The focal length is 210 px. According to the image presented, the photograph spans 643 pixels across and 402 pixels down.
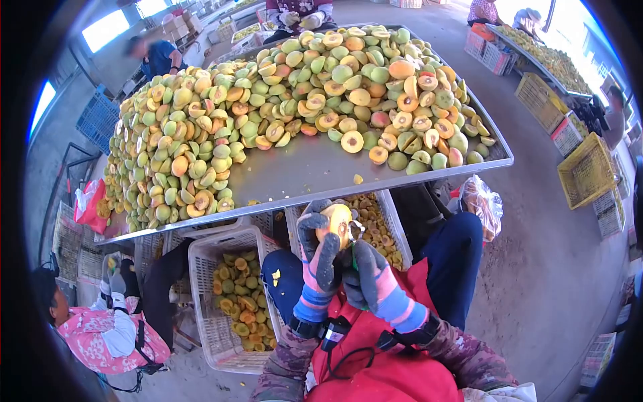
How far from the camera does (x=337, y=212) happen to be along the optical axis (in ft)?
0.895

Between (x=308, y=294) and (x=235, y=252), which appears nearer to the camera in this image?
(x=308, y=294)

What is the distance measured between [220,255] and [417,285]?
83.3 centimetres

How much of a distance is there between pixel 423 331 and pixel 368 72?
64.0cm

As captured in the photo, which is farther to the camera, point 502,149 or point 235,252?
point 235,252

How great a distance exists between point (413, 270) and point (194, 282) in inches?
31.59

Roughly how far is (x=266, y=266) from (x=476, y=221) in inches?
22.12

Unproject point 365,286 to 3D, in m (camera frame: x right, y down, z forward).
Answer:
(0.037, 0.110, 0.257)

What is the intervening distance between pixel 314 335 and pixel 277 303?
258mm

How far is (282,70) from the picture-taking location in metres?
0.560

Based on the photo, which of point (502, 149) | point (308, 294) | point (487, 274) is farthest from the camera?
point (487, 274)

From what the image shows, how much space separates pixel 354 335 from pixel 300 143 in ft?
1.878

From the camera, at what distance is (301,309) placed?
0.287 metres

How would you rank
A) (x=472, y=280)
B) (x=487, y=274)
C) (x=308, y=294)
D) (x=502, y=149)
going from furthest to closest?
(x=487, y=274), (x=502, y=149), (x=472, y=280), (x=308, y=294)

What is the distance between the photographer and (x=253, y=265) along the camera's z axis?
83.5 centimetres

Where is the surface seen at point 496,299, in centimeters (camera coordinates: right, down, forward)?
(79.7, 48.3, 72.3)

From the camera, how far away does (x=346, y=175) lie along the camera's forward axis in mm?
569

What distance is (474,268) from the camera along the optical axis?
1.236 feet

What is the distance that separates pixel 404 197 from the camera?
2.633ft

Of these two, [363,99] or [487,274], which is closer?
[363,99]

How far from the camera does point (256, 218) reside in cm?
81.2

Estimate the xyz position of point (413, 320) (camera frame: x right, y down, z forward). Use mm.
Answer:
(105, 165, 241)

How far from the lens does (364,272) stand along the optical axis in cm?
26.0
